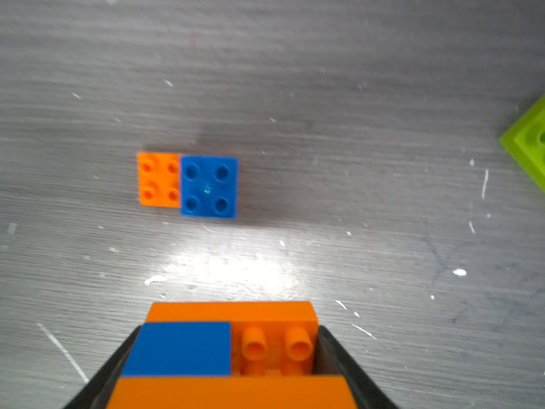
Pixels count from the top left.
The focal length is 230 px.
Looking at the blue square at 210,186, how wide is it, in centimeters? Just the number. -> 3.1
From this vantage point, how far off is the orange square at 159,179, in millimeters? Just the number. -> 141
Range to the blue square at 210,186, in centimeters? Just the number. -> 12.2
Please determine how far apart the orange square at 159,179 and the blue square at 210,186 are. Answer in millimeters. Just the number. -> 39
